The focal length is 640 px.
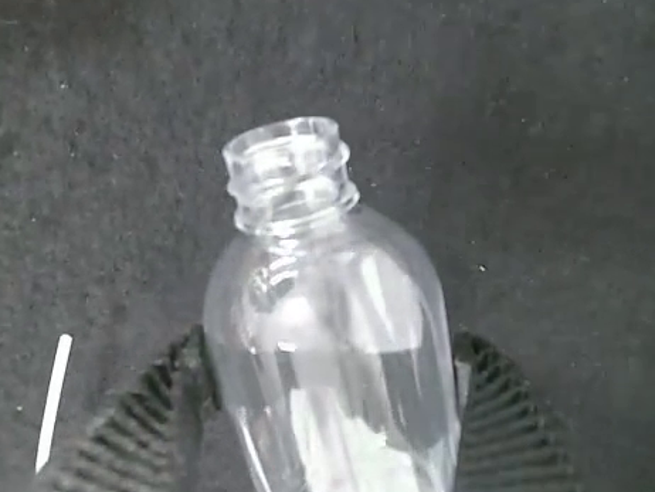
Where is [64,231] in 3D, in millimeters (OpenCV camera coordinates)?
(-77, -4, 188)

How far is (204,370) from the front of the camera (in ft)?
0.400

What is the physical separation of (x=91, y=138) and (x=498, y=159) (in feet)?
0.382

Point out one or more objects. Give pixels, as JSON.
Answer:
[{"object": "uncapped bottle", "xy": [318, 261]}]

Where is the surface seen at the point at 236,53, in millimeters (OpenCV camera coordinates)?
(-25, -54, 180)

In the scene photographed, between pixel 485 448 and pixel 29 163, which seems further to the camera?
pixel 29 163

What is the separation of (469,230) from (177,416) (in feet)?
0.372

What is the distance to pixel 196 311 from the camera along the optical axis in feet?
0.634

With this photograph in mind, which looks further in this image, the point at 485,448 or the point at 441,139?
the point at 441,139

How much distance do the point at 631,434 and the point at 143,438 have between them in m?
0.165

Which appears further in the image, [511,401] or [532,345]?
[532,345]

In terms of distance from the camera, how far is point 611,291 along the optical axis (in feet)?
0.641

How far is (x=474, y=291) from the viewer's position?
194mm

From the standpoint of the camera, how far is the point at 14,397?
0.647 ft

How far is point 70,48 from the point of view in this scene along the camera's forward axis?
7.05 inches

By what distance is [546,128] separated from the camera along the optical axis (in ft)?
0.611

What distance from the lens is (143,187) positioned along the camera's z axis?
18.7 cm

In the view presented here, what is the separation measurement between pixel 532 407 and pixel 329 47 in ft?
0.378
